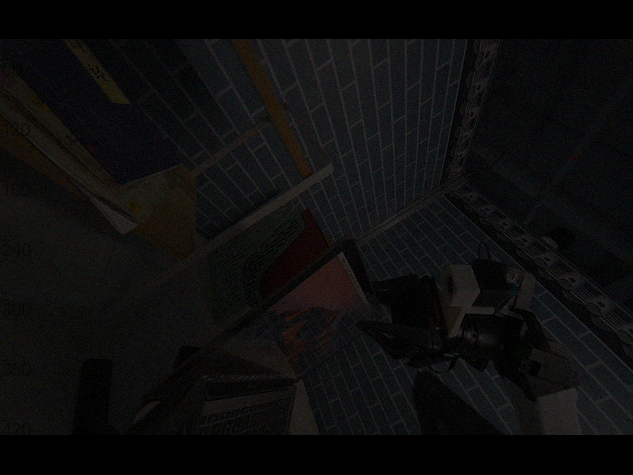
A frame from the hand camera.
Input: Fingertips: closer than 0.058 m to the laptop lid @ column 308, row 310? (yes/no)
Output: No.
